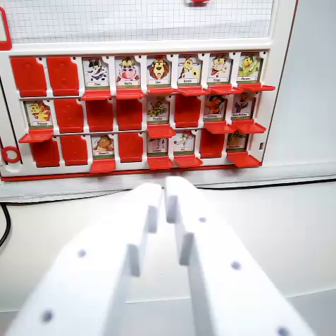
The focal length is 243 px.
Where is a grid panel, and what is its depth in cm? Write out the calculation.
Location: (136, 17)
Endpoints: (8, 21), (270, 21)
Size in pixels = 270 - 8 = 262 px
True size ≈ 24.5 cm
Distance from the camera = focal length × true size / size in pixels = 243 × 24.5 / 262 = 22.7 cm
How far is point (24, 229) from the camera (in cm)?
28.4
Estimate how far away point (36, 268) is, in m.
0.270
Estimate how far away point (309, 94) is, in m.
0.295
